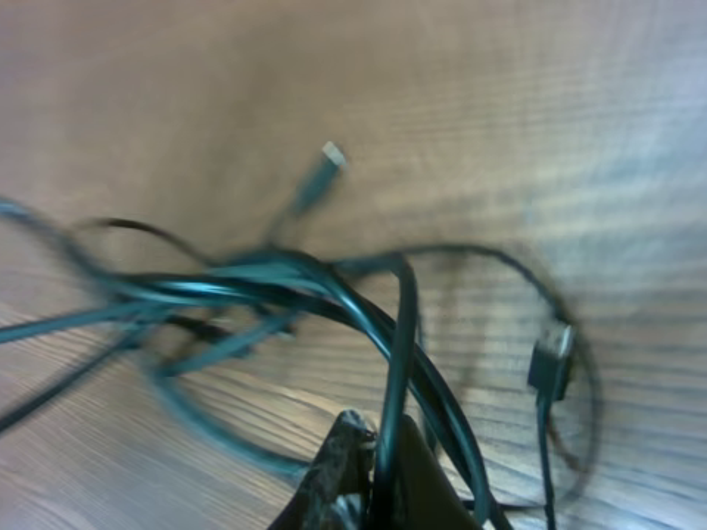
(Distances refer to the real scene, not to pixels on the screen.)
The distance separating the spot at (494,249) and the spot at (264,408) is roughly 16.6 cm.
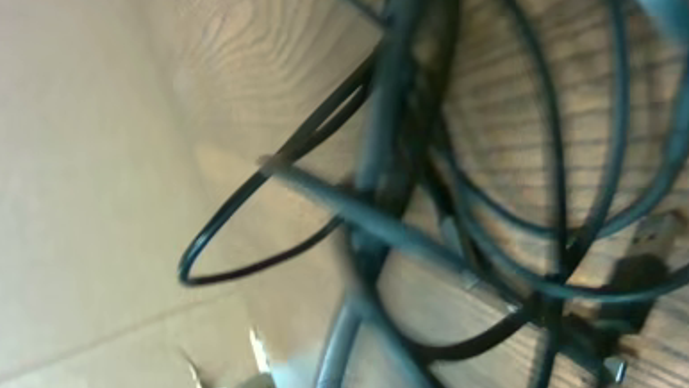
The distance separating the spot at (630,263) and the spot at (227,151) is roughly 50.5 cm.
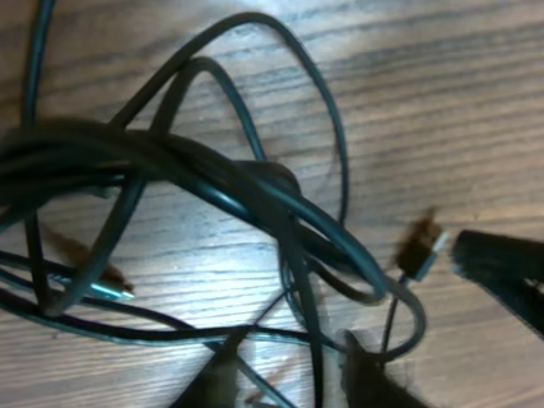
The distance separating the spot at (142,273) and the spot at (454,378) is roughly 22.2 cm.
